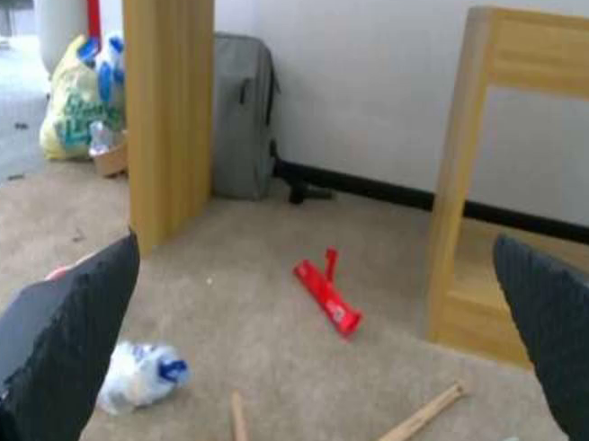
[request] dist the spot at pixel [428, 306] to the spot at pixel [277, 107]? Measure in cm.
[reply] I get 81.2 centimetres.
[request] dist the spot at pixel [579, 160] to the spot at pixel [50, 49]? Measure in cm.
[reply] I get 205.0 centimetres.
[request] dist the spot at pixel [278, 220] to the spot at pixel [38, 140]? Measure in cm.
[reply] I get 101.0 centimetres.
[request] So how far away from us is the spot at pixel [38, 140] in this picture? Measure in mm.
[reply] Roughly 1614 millimetres.
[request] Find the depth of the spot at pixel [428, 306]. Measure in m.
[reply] It's roughly 0.924 metres from the lens.
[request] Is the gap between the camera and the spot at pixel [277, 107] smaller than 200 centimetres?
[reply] yep
